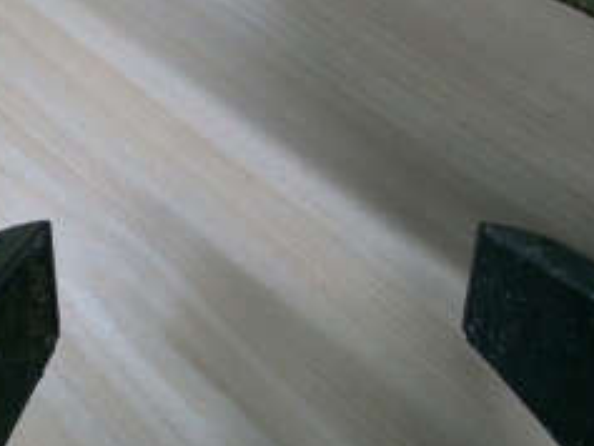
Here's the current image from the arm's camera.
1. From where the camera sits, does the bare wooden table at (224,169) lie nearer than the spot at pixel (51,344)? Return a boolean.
false
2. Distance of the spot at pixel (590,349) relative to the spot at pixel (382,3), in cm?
Just about 9 centimeters.
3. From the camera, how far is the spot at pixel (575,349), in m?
I'd say 0.07 meters.
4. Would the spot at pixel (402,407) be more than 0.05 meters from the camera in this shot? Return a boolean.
true
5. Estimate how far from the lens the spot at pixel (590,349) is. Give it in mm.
Estimated at 72 millimeters.
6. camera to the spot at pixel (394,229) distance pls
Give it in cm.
That's 12 centimeters.
